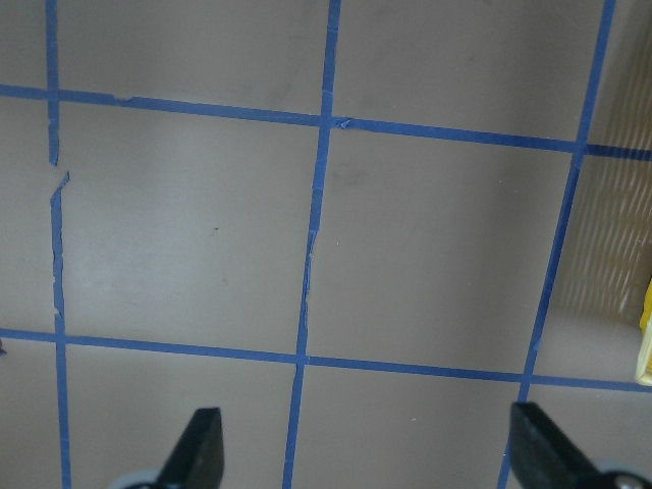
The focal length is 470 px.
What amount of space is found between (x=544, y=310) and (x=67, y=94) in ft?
1.632

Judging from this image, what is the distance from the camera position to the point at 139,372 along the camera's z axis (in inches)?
19.32

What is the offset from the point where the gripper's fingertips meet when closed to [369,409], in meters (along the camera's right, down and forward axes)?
(0.032, 0.117, 0.344)

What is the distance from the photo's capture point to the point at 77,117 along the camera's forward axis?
1.402ft

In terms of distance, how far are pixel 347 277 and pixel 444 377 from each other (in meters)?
0.151

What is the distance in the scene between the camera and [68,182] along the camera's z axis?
1.450 feet

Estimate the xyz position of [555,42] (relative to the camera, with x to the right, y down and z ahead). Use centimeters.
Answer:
(20.1, -17.9, 41.7)

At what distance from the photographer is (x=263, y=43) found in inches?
16.30

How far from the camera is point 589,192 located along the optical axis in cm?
45.0

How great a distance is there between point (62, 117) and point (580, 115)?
0.471m

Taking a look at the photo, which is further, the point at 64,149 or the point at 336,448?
the point at 336,448

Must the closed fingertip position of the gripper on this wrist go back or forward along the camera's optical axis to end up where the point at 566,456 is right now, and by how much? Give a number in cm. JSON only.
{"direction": "back", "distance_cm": 4.7}

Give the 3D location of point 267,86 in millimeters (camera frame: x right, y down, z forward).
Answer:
(-54, -142, 423)

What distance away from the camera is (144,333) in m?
0.480

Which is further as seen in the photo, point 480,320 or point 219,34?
point 480,320

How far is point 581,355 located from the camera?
0.492 m

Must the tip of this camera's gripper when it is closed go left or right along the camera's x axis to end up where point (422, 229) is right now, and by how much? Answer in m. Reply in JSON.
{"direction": "right", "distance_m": 0.079}

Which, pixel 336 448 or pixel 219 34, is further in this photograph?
pixel 336 448

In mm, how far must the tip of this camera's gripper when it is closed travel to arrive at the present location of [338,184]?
307

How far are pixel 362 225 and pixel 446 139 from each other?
11.2cm

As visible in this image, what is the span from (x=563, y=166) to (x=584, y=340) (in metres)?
0.183

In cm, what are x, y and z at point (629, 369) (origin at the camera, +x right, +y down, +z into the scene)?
(31.7, 13.1, 49.6)

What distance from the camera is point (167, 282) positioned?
1.533 ft

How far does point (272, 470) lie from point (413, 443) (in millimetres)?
157

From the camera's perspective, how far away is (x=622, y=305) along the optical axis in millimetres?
479
